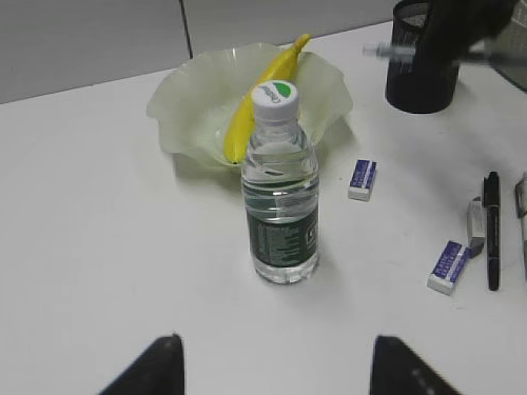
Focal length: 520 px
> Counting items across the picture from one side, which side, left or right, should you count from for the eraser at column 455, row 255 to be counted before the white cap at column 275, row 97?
right
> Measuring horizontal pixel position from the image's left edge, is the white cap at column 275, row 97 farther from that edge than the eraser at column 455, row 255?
no
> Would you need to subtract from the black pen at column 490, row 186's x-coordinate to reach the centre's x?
yes
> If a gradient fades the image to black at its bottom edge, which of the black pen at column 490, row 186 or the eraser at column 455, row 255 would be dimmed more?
the eraser
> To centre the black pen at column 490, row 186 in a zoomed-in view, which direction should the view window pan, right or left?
right
